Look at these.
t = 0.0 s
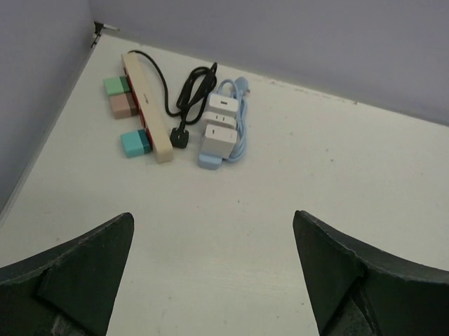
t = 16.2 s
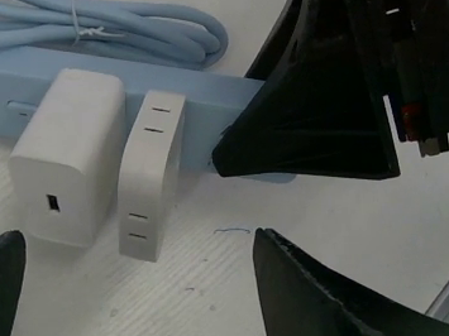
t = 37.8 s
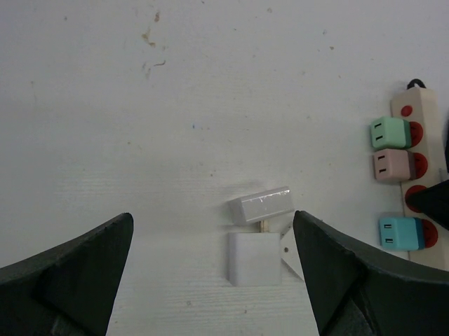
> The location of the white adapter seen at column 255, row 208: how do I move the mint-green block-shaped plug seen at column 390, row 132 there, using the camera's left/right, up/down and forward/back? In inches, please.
7.6in left / 3.5in down / 3.6in back
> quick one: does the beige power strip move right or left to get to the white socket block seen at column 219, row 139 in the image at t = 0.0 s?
right
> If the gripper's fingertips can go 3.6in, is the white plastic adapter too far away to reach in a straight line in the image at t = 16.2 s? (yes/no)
no
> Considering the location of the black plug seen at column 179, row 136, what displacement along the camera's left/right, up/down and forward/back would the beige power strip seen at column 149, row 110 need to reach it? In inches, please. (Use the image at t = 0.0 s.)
2.1in right / 1.8in down / 0.7in forward
